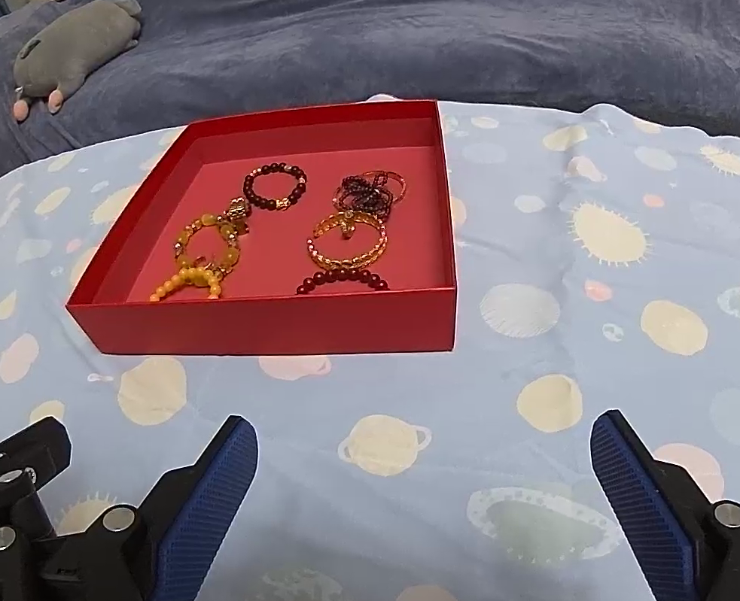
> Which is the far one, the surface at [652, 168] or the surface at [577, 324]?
the surface at [652, 168]
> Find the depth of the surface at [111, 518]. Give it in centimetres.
7.1cm
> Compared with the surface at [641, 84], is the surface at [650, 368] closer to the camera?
yes
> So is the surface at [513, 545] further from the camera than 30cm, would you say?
no
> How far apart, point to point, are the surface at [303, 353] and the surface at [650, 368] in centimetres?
20.1cm
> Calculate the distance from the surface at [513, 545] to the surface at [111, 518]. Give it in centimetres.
17.0cm
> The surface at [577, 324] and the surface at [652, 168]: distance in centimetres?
22.9cm
